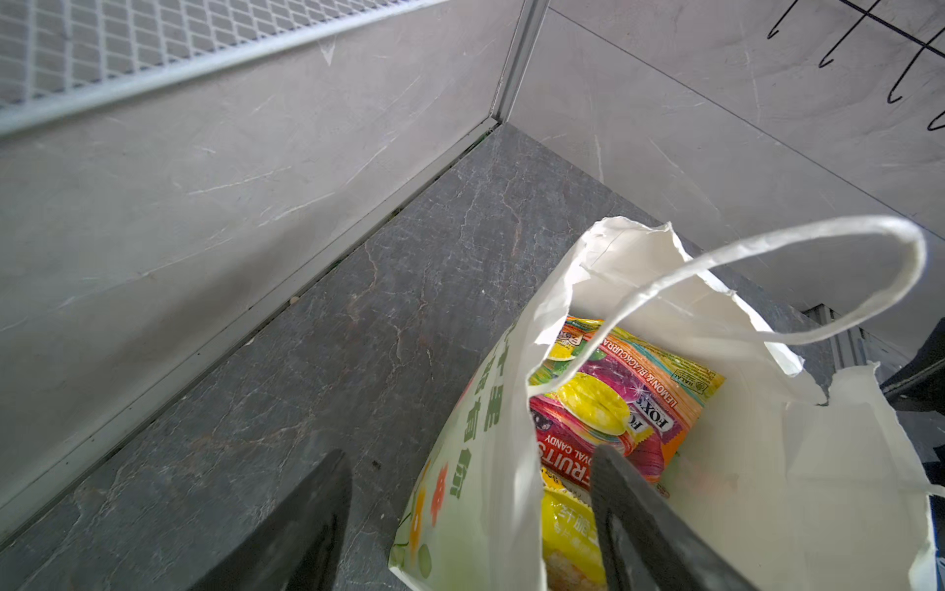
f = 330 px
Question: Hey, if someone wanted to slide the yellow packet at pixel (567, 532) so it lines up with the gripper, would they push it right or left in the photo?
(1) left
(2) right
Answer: 1

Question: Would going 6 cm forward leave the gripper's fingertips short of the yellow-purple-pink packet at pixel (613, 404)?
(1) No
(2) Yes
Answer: 2

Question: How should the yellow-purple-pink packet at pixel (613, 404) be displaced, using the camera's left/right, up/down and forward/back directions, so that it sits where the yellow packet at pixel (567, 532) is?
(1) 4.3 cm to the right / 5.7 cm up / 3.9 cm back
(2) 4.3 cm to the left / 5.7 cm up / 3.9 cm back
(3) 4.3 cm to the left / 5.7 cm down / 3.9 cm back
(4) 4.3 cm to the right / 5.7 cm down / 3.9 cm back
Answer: 3

